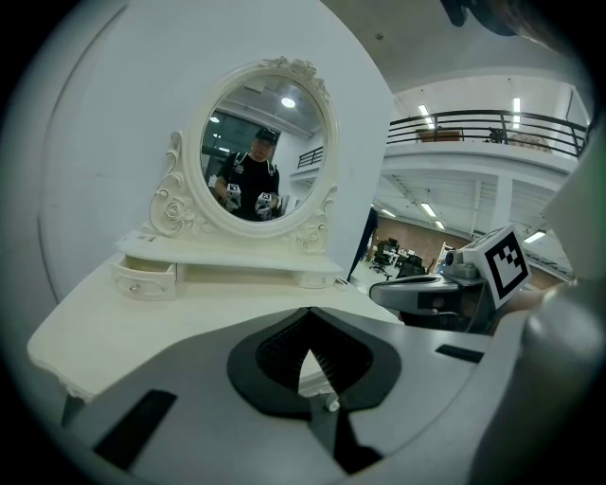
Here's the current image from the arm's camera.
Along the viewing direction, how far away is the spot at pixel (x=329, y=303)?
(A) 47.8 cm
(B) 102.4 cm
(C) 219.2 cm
A

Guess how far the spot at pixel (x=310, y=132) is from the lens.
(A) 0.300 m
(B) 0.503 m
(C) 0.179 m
B

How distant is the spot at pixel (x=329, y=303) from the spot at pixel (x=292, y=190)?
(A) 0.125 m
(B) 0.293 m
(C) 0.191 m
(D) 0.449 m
D

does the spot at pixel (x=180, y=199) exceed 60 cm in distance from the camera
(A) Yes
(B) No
B

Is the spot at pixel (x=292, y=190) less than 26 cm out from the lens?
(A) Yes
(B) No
B

